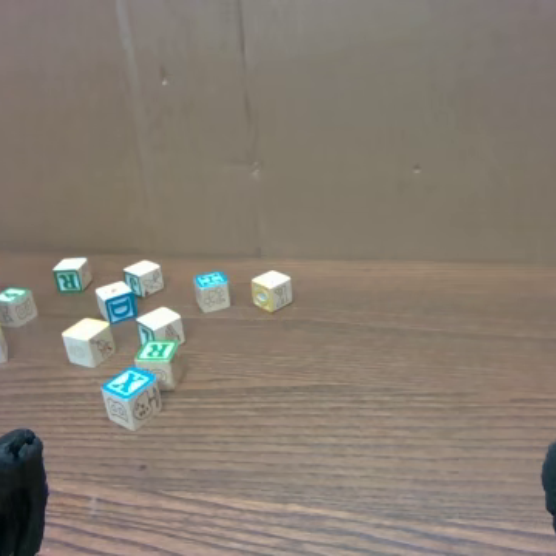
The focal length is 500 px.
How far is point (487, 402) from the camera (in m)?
0.384
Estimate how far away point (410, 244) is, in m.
0.617
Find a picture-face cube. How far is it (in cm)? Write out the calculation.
Location: (88, 340)
Endpoints: (66, 350), (111, 335)
Span in the image = √((111 - 66)² + (350 - 335)²) = 47 px
Real span ≈ 4.0 cm
Distance from the camera = focal length · real span / span in the image = 500 · 4.0 / 47 = 42.6 cm
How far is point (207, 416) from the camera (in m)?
0.382
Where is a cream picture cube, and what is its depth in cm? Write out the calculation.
Location: (271, 284)
Endpoints: (270, 272), (274, 311)
Span in the image = √((274 - 270)² + (311 - 272)²) = 39 px
Real span ≈ 4.0 cm
Distance from the camera = focal length · real span / span in the image = 500 · 4.0 / 39 = 51.3 cm
